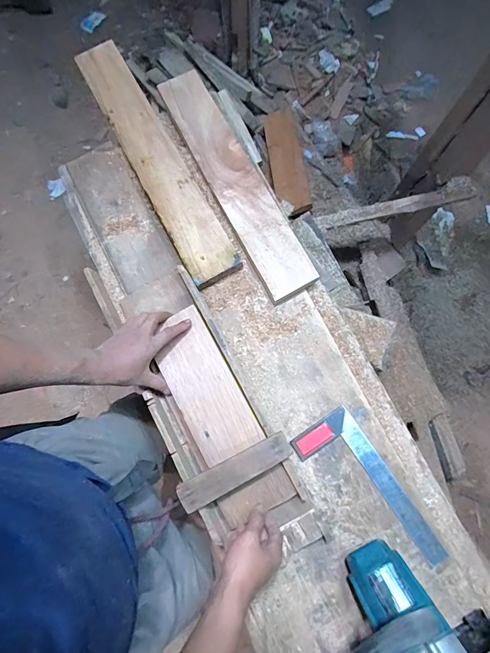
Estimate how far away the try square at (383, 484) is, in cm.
66.9
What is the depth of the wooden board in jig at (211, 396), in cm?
64.5
